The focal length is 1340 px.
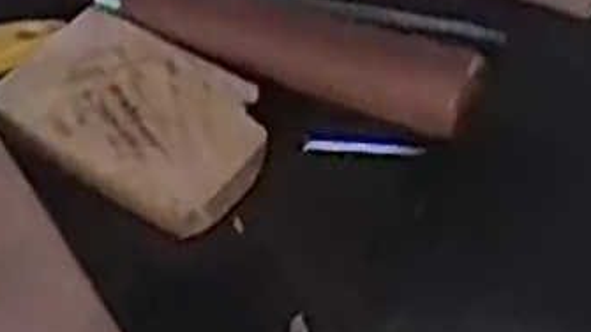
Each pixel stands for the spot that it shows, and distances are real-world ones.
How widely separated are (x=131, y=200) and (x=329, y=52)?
0.087 meters

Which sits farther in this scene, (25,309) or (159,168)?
(159,168)

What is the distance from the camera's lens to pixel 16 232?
41.8cm

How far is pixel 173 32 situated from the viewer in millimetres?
484

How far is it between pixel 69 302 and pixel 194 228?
0.176 ft

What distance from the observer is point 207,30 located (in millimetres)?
483

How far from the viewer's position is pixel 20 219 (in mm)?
421

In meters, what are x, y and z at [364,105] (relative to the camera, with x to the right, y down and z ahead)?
(0.023, -0.021, 0.457)

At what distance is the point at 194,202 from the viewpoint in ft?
1.420

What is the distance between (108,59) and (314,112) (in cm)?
7.6

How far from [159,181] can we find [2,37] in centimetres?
9.5

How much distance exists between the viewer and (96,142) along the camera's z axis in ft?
1.476

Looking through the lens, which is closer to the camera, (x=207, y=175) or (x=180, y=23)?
(x=207, y=175)

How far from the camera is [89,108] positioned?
1.506ft

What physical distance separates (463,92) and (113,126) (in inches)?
4.64

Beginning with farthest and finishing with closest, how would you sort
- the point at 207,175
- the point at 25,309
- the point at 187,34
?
the point at 187,34 > the point at 207,175 > the point at 25,309

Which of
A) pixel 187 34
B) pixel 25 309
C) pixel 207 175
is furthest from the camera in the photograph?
pixel 187 34

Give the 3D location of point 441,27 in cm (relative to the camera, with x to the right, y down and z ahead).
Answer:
(5.2, -4.9, 47.6)

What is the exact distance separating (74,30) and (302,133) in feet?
0.299

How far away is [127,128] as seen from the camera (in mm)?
452

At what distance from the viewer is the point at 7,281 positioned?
40.5 cm

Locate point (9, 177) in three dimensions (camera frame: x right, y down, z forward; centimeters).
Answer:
(-9.1, 0.4, 43.4)

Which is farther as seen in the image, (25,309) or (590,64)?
(590,64)
